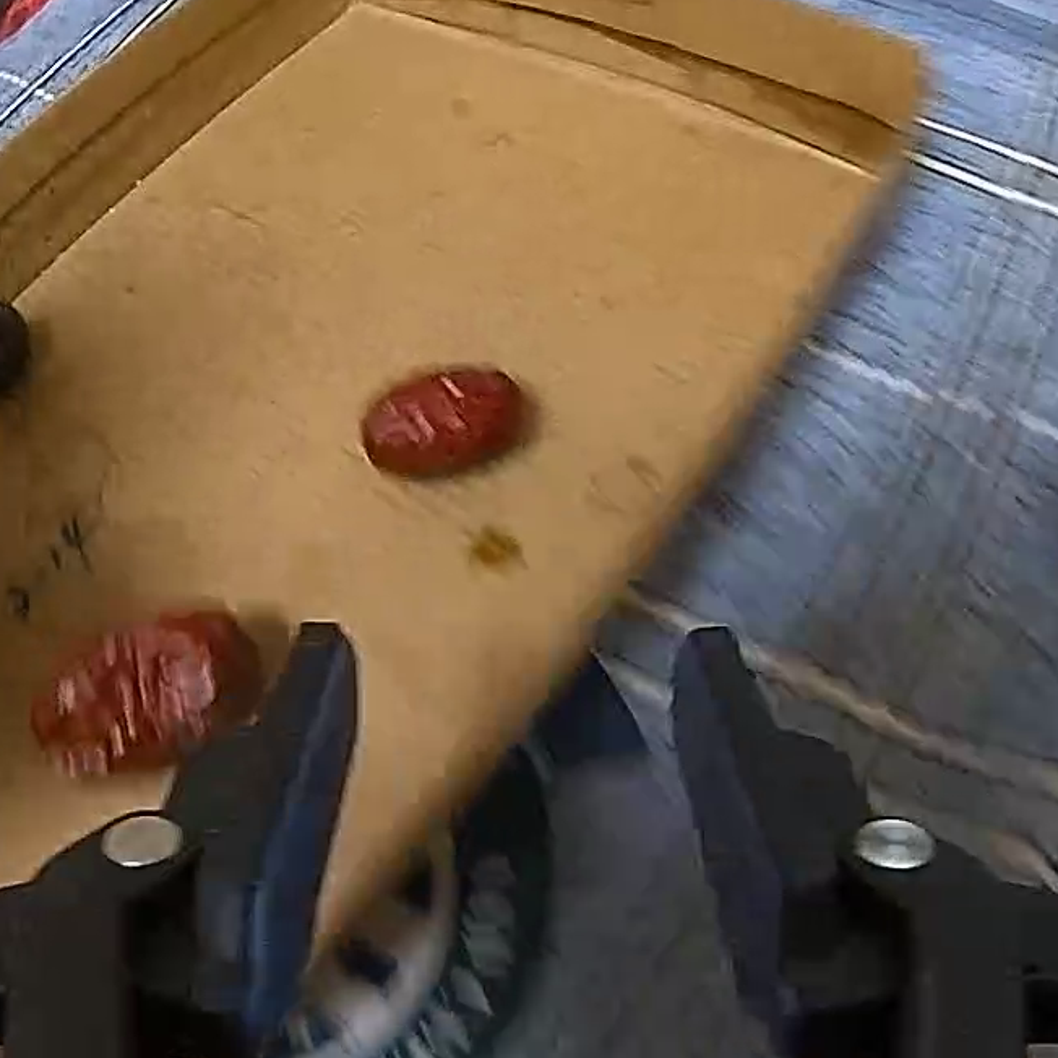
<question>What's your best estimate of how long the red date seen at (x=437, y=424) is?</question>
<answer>My estimate is 3.4 cm.</answer>
